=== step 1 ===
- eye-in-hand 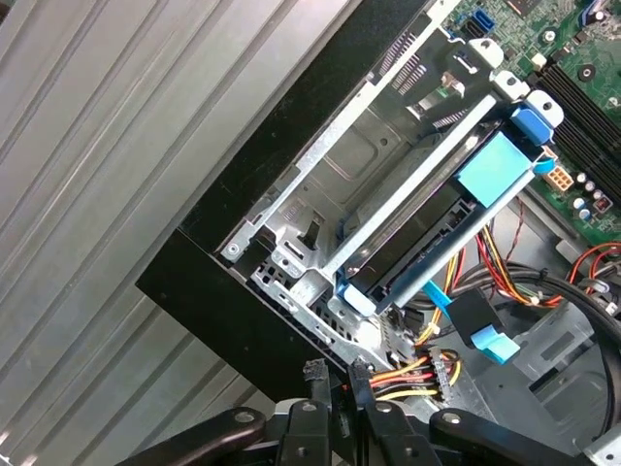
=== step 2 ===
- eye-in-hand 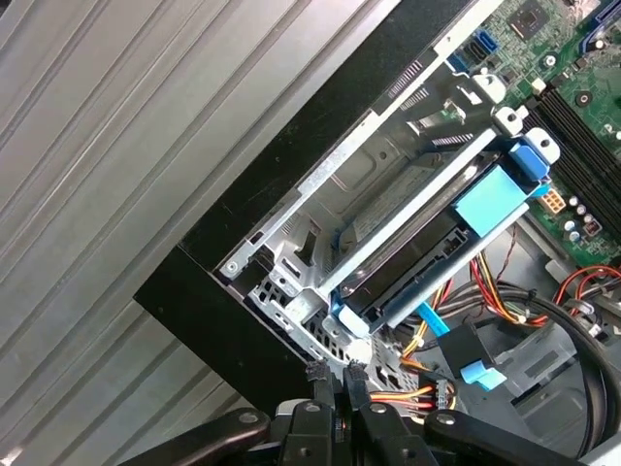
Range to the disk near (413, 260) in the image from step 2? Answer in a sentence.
From the look of it, the disk near (413, 260) in the image from step 2 is 186mm from the camera.

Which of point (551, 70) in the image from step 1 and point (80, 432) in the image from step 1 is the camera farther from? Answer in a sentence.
Of the pair point (551, 70) in the image from step 1 and point (80, 432) in the image from step 1, the one farther out is point (80, 432) in the image from step 1.

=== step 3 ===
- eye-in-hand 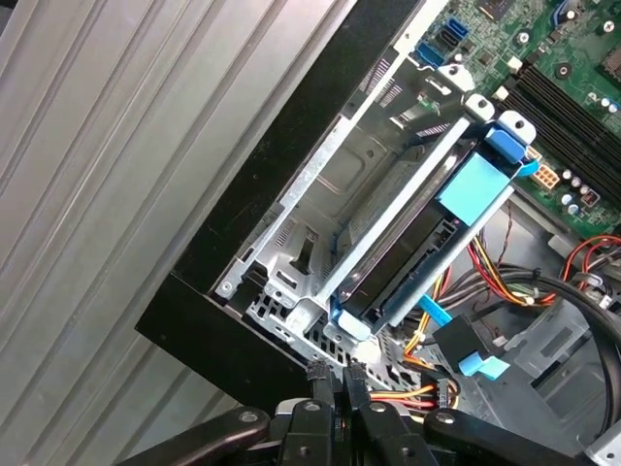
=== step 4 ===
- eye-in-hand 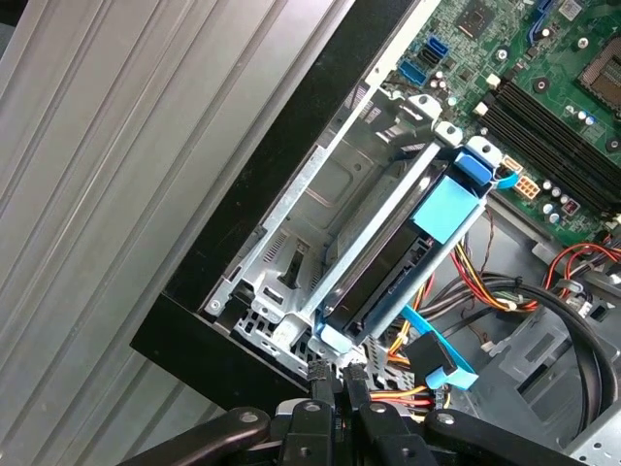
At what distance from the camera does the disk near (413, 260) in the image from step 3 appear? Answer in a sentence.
The disk near (413, 260) in the image from step 3 lies at roughly 186mm from the camera.

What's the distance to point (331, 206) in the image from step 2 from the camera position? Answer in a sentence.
Along the camera's viewing axis, point (331, 206) in the image from step 2 is 339mm out.

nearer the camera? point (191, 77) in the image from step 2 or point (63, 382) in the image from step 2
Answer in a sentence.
Of point (191, 77) in the image from step 2 and point (63, 382) in the image from step 2, the one in front from the camera's view is point (191, 77) in the image from step 2.

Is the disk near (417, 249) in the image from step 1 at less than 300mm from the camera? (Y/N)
Y

